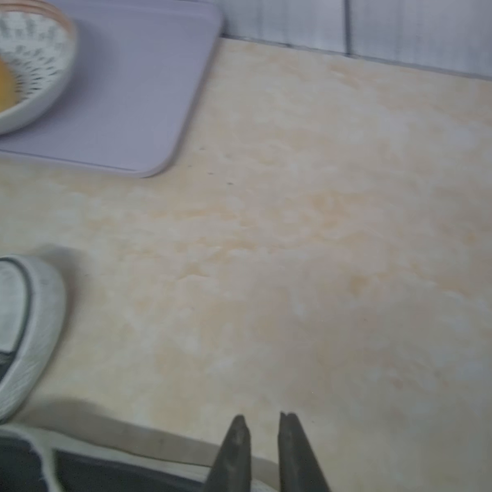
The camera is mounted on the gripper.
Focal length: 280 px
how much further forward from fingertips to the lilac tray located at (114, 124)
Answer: Estimated 25.4 cm.
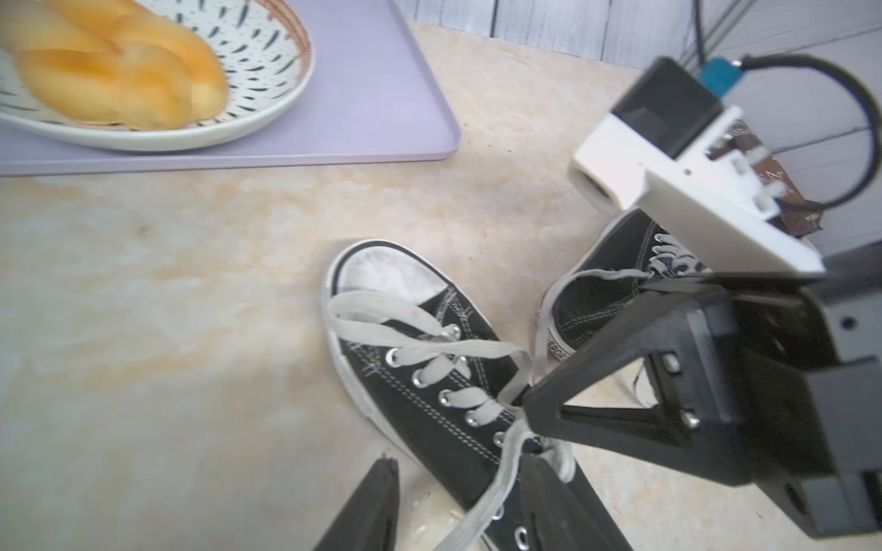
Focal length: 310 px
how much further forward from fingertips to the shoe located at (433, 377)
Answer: Estimated 5.8 cm.
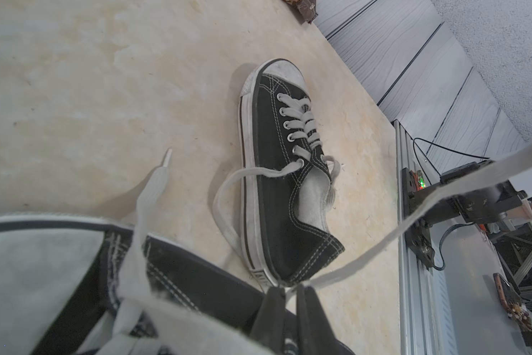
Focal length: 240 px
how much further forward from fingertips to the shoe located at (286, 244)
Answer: Estimated 7.6 cm.
